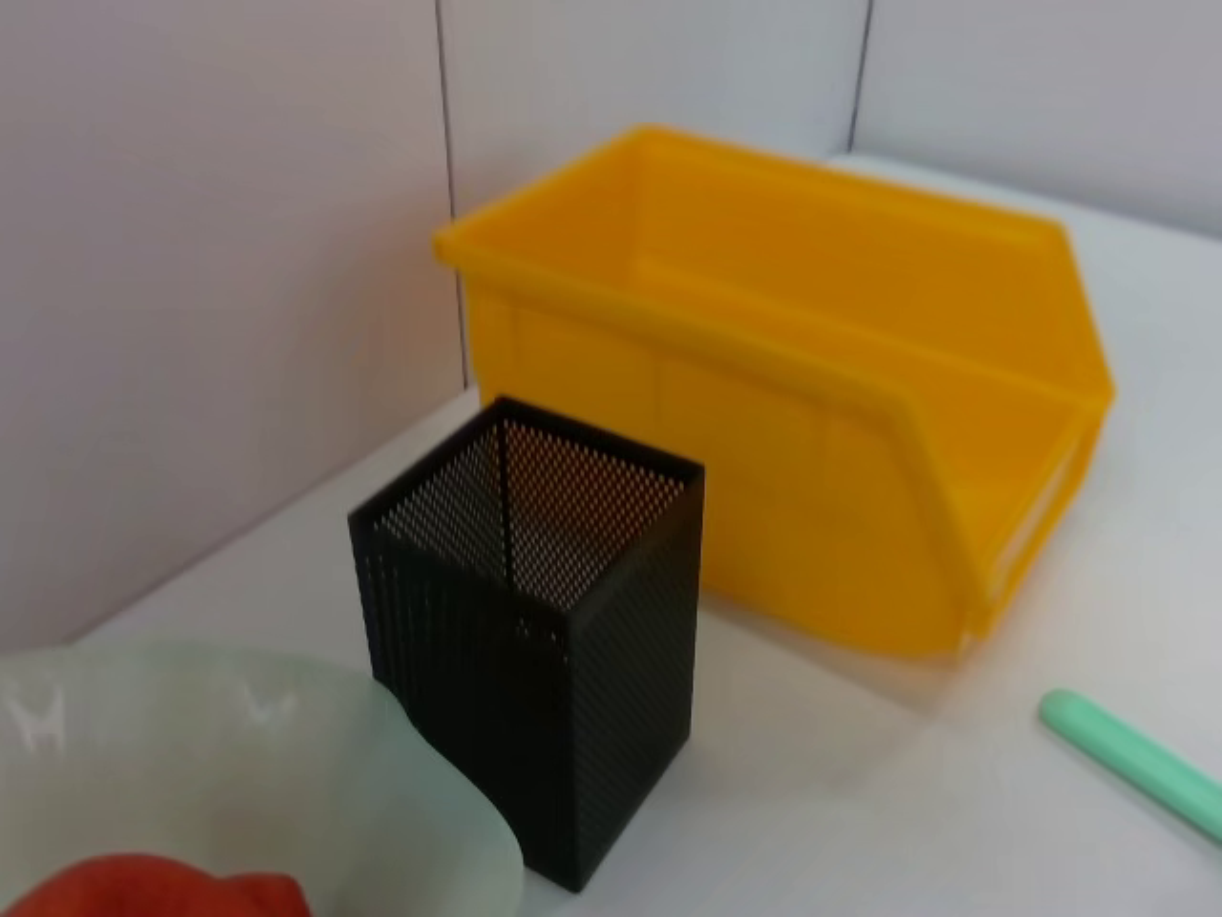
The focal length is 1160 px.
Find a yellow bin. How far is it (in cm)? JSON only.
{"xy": [871, 354], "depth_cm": 47.8}
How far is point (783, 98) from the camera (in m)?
0.72
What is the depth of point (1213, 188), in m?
0.70
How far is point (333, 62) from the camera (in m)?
0.42
